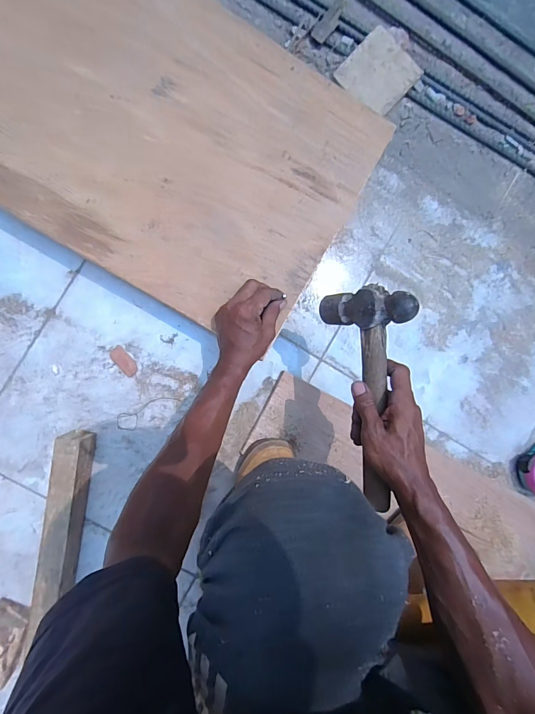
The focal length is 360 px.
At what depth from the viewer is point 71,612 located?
0.860 feet

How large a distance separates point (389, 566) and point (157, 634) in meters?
0.173

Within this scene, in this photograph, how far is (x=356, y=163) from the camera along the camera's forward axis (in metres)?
0.539

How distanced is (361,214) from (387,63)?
0.801 feet

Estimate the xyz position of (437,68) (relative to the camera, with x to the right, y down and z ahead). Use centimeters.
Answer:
(29.5, -50.1, 63.3)

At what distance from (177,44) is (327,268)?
1.257 feet

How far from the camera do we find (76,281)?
563 millimetres

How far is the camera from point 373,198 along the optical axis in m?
0.622

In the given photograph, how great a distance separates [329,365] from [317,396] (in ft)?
0.192

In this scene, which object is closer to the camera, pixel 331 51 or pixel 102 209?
pixel 102 209

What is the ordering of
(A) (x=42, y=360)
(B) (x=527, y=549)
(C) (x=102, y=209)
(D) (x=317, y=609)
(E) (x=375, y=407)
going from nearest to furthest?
1. (D) (x=317, y=609)
2. (E) (x=375, y=407)
3. (C) (x=102, y=209)
4. (A) (x=42, y=360)
5. (B) (x=527, y=549)

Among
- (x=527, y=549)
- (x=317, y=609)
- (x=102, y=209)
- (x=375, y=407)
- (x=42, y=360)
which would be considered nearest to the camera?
(x=317, y=609)

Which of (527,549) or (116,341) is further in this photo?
(527,549)

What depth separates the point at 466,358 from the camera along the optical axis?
2.101 ft

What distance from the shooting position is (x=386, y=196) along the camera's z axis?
627 millimetres

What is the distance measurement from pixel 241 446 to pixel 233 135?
46.4 centimetres

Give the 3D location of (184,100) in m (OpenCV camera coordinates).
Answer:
(-0.116, -0.358, 0.510)

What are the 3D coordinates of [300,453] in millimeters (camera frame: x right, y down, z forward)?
(53, 154, 584)

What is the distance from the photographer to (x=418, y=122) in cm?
62.6

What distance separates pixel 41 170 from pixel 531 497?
0.926m

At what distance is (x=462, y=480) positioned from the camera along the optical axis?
62.5 cm

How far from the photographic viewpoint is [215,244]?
0.518 m

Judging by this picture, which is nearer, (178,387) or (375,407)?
(375,407)
